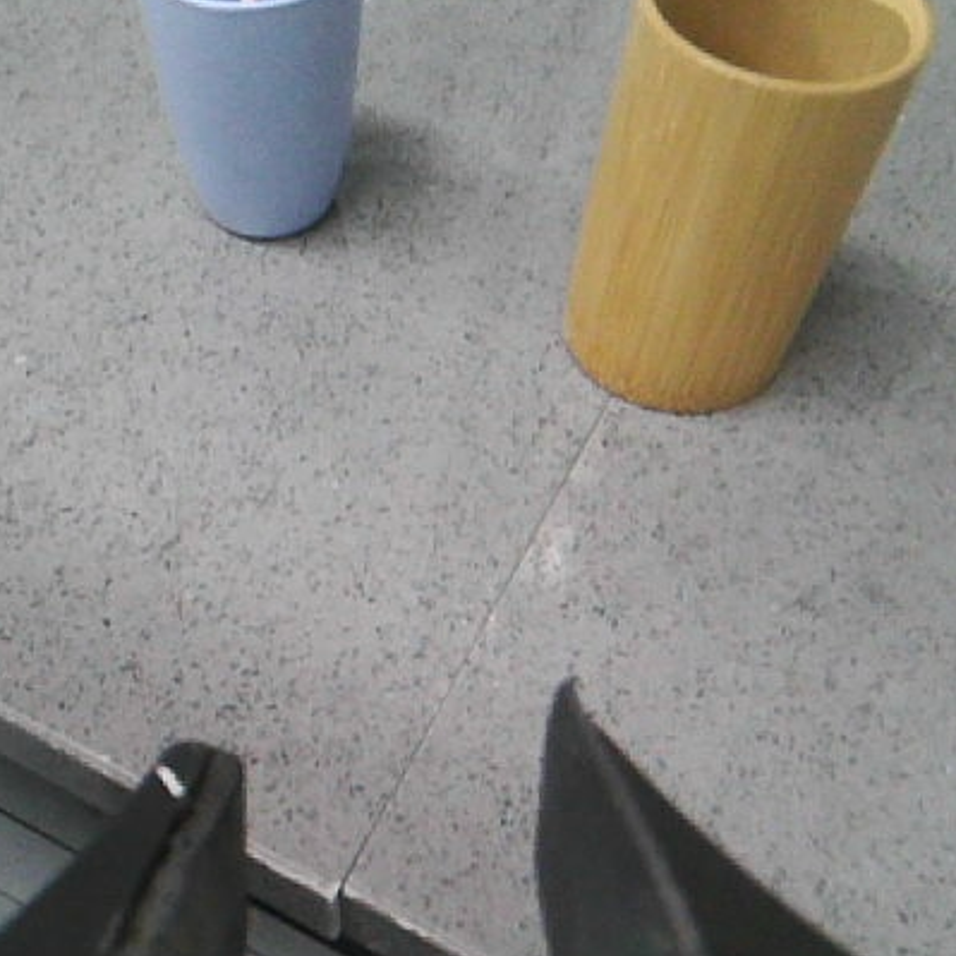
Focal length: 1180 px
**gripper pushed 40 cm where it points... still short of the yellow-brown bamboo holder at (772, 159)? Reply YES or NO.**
NO

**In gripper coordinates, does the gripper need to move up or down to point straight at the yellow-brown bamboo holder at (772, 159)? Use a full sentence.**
In the gripper's frame, the vertical direction toward the yellow-brown bamboo holder at (772, 159) is up.

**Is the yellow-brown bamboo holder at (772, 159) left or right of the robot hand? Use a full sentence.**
To reach the yellow-brown bamboo holder at (772, 159), the hand has to go right.

